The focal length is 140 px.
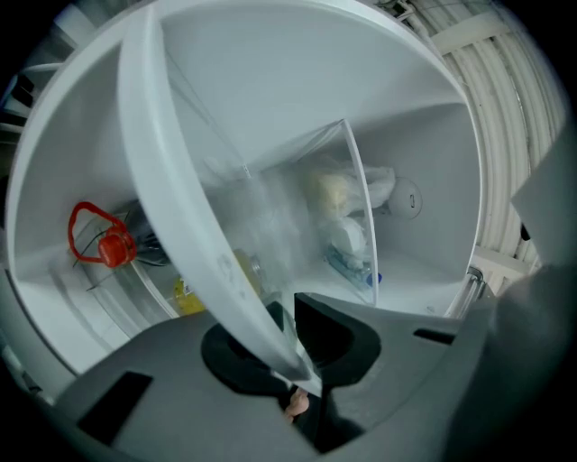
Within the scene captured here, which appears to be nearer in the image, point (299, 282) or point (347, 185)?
point (347, 185)

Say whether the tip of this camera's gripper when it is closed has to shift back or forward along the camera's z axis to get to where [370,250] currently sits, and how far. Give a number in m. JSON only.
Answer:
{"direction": "forward", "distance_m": 0.133}

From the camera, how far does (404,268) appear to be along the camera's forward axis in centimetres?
33.8

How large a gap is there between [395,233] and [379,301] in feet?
0.76

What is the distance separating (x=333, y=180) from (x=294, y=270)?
1.184ft

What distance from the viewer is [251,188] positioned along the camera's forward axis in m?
0.42

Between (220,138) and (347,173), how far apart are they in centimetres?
30.8

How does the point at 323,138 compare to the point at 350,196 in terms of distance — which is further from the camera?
the point at 350,196

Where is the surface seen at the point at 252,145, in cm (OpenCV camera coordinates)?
(-5.4, -12.6, 18.3)

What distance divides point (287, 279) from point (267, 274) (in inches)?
3.25

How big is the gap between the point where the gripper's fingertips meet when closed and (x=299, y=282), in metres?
0.41

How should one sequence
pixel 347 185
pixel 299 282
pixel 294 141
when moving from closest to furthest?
pixel 294 141
pixel 347 185
pixel 299 282

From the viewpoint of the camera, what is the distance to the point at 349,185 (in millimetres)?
311

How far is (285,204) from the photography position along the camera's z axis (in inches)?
18.08

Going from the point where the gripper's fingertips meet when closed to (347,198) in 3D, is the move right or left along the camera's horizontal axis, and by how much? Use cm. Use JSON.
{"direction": "right", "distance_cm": 13.7}

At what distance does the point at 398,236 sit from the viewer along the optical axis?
37.6cm

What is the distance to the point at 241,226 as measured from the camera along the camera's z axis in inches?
17.09

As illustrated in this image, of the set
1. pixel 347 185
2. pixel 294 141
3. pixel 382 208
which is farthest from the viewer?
pixel 382 208

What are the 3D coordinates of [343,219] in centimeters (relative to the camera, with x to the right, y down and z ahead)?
(13.5, -2.3, 32.0)

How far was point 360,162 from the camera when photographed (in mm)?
190

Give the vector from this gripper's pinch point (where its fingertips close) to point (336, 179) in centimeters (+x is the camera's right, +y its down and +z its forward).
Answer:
(10.7, -17.4, 19.8)

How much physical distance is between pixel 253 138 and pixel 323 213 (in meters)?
0.28

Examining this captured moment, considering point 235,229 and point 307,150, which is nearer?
point 307,150

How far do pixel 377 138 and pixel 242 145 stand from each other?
0.36 metres

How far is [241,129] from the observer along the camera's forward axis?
12.4cm

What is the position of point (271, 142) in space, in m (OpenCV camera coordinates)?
(-0.027, -0.140, 0.196)

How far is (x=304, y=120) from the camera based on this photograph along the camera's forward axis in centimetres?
15.2
